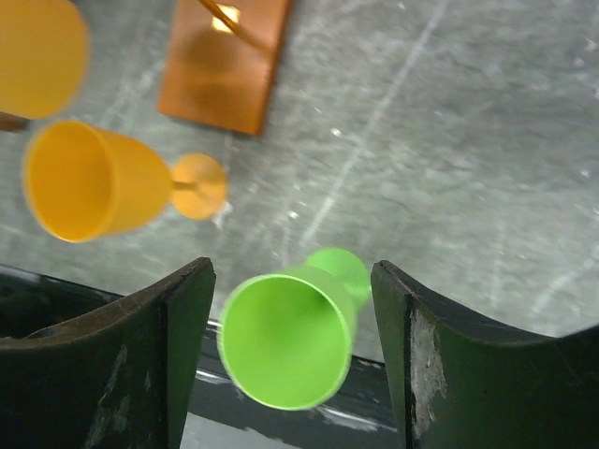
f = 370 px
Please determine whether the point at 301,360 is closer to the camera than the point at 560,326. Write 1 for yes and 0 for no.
1
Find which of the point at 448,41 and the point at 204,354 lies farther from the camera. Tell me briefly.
The point at 204,354 is the farther one.
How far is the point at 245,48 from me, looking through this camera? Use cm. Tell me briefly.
It's roughly 36.6 centimeters from the lens.
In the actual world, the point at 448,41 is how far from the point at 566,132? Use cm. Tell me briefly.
13.1 centimeters
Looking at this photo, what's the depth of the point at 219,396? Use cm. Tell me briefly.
41.8 centimeters from the camera.
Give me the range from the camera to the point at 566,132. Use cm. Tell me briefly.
Close to 31.6 centimeters.
